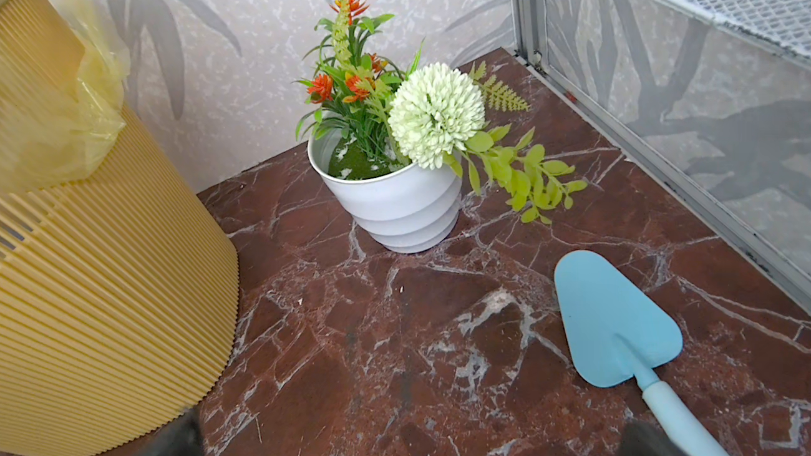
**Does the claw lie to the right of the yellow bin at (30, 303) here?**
Yes.

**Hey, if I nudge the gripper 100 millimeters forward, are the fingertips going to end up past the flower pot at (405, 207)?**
No.

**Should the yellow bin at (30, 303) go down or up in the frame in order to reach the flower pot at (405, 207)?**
up

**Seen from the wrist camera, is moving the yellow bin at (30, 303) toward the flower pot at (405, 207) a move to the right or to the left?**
right

